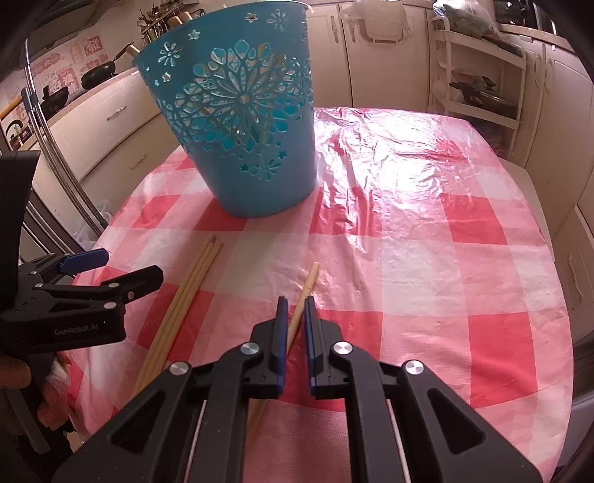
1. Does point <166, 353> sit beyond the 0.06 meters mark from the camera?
yep
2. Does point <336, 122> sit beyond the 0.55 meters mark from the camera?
nope
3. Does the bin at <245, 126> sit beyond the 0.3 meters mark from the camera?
nope
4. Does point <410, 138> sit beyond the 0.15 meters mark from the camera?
yep
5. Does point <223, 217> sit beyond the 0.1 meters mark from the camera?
yep
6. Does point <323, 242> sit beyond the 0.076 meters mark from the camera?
yep
